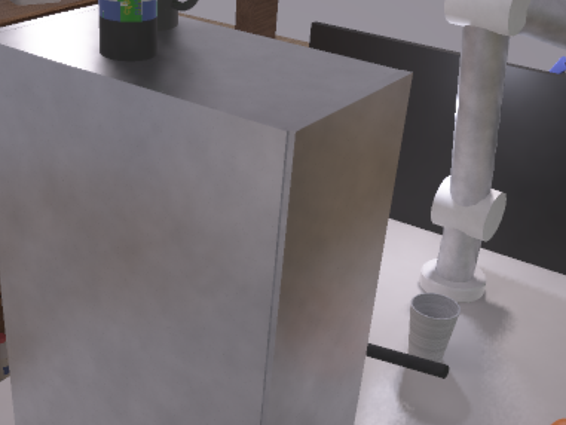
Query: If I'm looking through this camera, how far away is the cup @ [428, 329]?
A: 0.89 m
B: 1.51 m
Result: B
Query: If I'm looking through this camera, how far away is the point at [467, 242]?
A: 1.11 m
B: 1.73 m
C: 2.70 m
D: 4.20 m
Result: B
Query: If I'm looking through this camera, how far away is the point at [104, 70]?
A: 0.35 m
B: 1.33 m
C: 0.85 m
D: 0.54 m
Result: C
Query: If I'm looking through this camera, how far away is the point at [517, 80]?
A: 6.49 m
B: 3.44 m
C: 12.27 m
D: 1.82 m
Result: D
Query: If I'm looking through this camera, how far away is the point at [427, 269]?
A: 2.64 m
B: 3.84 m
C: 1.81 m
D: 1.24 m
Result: C
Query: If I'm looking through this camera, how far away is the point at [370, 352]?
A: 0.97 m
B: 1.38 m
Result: B
